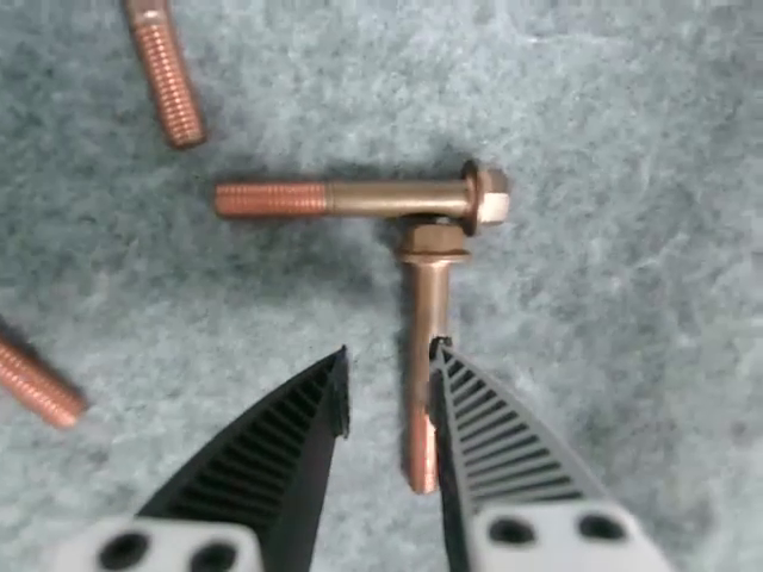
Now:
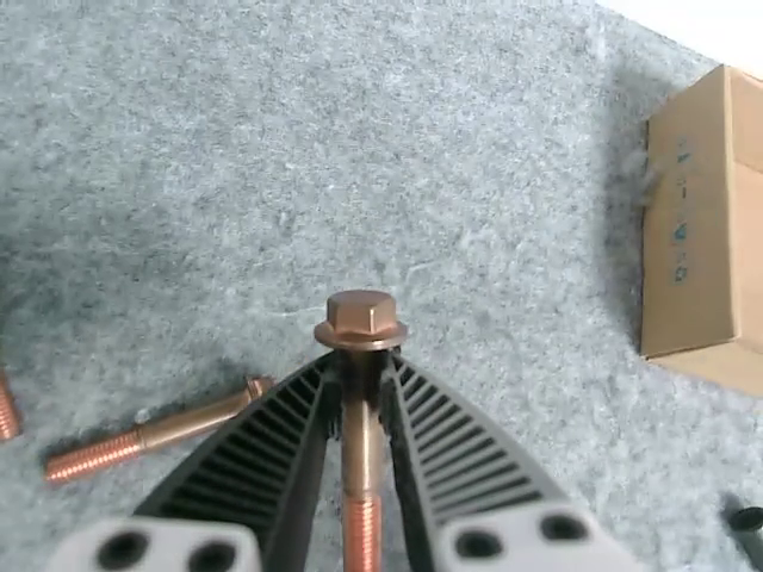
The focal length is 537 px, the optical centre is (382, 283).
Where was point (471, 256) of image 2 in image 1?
out of view
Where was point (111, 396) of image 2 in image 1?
[308, 114]
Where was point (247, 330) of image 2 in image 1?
[480, 56]
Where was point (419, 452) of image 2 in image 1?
on the gripper
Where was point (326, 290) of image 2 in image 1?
[591, 14]
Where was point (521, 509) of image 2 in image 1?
on the gripper
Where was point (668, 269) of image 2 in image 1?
out of view
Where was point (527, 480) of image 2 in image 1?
on the gripper
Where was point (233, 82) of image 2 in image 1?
out of view
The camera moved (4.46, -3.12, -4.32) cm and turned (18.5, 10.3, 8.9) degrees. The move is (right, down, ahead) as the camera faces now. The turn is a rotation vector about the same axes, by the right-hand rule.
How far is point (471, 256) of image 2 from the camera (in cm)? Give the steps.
In image 1: out of view, so can't triangulate
Estimated depth: about 25.2 cm
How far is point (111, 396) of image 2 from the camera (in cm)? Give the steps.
In image 1: (308, 114)
Lens distortion: small
Without the rotation = (308, 114) rotated by (-18.5, -10.3, -8.9) degrees = (199, 310)
Parallax in x = 199 - 111 = 88 px
Pixels from centre = 199 - 382 = -183 px
Depth = (focal length * move right - pixels from centre * move ahead) / parallax = (537 * 4.46 - (-183) * (-4.32)) / 88 = (2395.02 - 790.56) / 88 = 1604.46 / 88 = 18.2 cm
